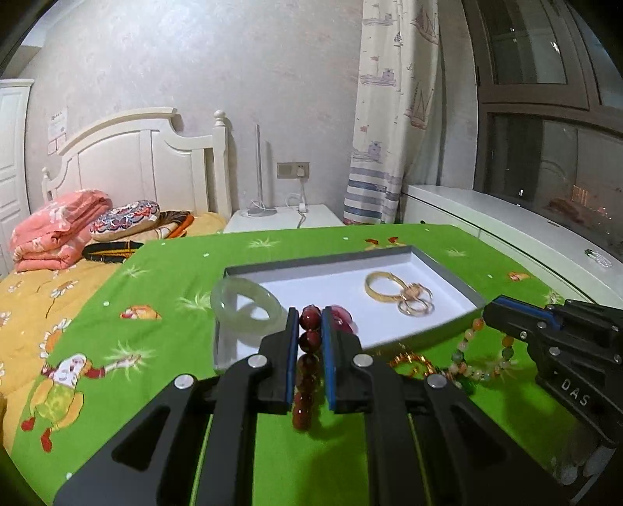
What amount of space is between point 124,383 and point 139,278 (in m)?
0.225

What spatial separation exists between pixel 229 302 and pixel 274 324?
0.244 feet

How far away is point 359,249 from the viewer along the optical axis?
17.19 inches

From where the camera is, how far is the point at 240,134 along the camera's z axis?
1128 mm

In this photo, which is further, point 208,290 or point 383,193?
point 383,193

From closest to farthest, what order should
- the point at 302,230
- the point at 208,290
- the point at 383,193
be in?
1. the point at 208,290
2. the point at 302,230
3. the point at 383,193

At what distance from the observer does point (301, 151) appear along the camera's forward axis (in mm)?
1225

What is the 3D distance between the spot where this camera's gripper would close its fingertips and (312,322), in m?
0.018

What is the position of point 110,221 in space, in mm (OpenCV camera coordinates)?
(-840, -145, 741)

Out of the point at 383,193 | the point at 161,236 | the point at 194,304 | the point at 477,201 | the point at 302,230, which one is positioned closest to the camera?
the point at 194,304

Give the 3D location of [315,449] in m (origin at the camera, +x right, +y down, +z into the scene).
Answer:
(0.004, 0.137, 0.129)

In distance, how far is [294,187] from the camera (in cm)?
130.2

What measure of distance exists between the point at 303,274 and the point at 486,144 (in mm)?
1044

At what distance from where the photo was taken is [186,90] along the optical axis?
95.7cm

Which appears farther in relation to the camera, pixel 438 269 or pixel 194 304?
pixel 438 269

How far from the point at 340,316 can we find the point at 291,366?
0.158m

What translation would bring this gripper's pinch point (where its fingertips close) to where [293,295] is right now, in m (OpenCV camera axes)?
(-0.022, 0.015, 0.171)

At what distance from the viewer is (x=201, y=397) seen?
0.064 m

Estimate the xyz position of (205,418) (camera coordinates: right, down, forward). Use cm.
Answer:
(-3.5, 5.4, 6.1)

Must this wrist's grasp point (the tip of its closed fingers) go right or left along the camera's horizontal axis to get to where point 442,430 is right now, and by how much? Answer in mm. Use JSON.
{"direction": "right", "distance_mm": 35}

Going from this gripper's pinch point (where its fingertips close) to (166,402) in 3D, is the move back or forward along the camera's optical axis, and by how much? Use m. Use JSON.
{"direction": "back", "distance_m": 0.077}

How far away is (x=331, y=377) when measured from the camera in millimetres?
72

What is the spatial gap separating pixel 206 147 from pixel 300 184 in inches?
21.97

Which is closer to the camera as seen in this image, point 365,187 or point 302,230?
point 302,230

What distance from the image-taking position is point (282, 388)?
0.069m

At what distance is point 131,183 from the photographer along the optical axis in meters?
1.073

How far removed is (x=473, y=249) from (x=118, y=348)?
63.1 cm
